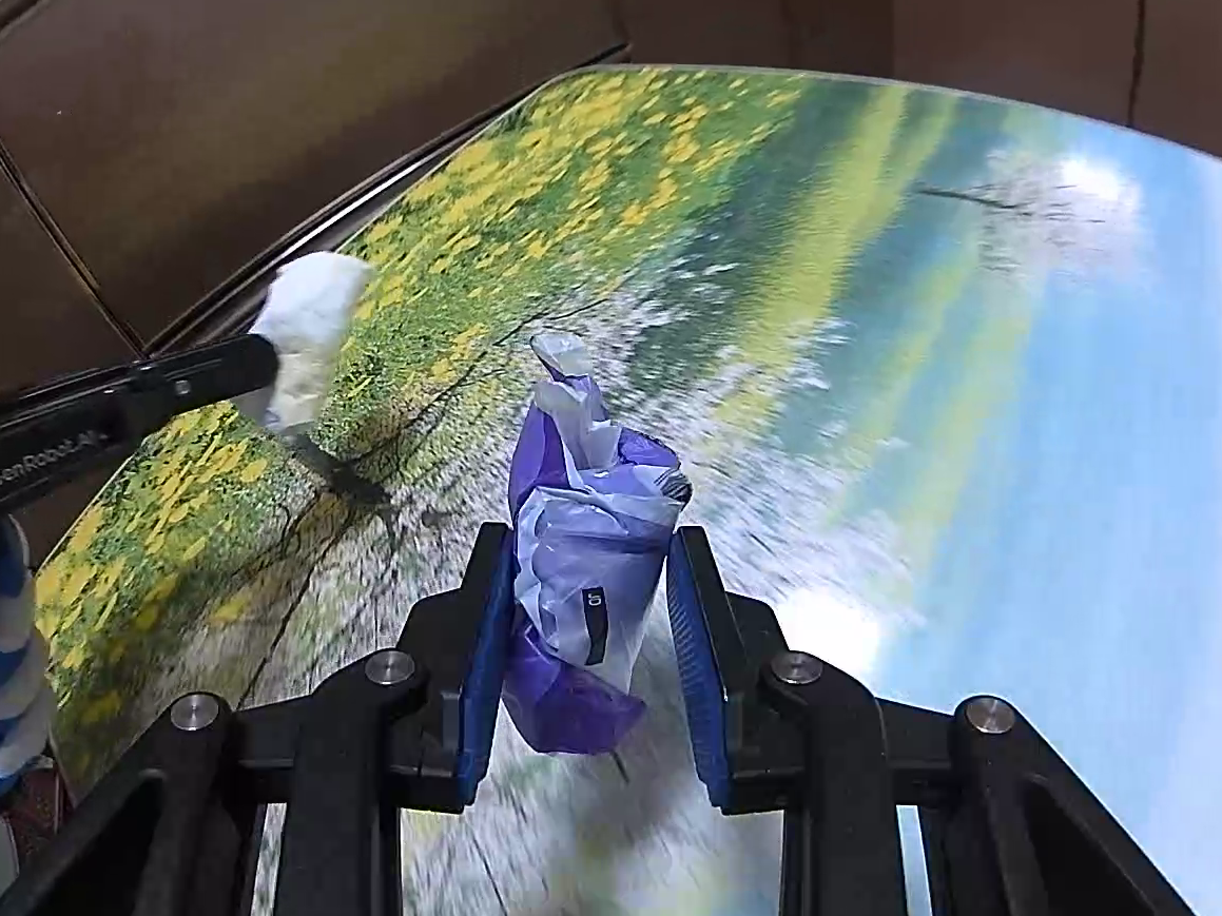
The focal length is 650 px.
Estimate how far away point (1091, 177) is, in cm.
26.0
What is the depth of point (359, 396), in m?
0.295
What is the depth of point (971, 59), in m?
0.847
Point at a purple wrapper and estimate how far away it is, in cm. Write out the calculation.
Position in the image: (587, 578)
Edge pixels: (514, 537), (665, 562)
Apparent span = sqrt((665 - 514)^2 + (562 - 537)^2) = 153 px
Real span ≈ 2.7 cm
Distance from the camera = focal length * real span / apparent span = 650 * 2.7 / 153 = 11.5 cm
